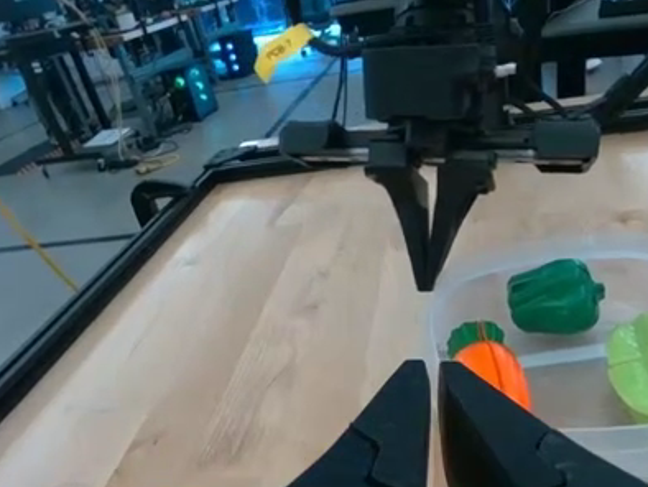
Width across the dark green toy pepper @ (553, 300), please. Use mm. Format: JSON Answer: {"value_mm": 59}
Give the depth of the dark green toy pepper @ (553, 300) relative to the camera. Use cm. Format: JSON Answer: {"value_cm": 32.8}
